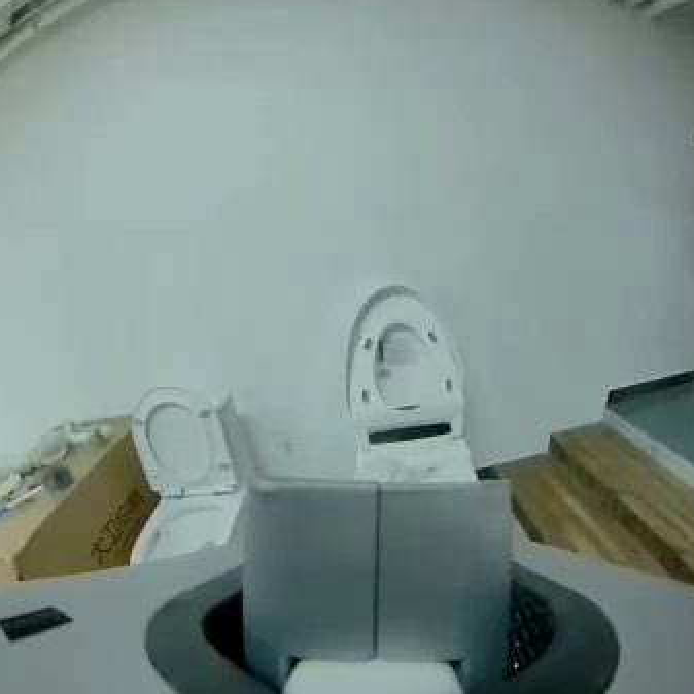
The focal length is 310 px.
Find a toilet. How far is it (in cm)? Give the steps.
Pixel: (408, 419)
Edges: (347, 390), (462, 380)
Size in the image = √((462 - 347)² + (390 - 380)²) = 115 px
Physical size ≈ 41.1 cm
Distance = focal length · physical size / size in the image = 310 · 41.1 / 115 = 110.8 cm
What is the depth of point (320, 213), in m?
1.04
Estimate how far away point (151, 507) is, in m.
1.10
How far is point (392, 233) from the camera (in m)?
1.10
